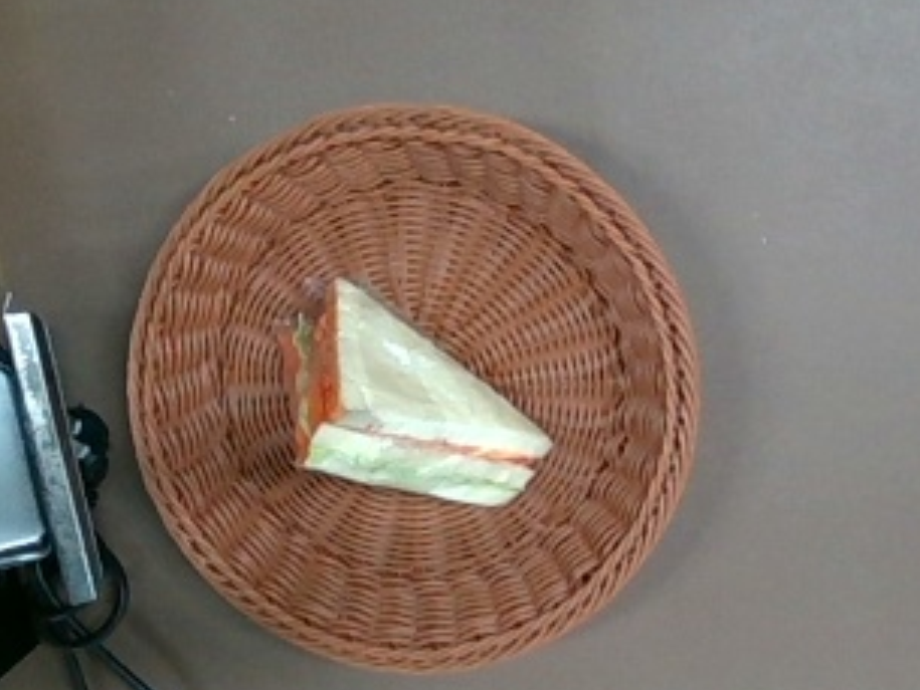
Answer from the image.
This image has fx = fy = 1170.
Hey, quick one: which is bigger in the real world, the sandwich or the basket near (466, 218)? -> basket
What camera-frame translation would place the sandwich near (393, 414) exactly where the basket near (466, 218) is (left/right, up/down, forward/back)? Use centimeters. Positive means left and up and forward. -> -3.2, +10.3, +8.3
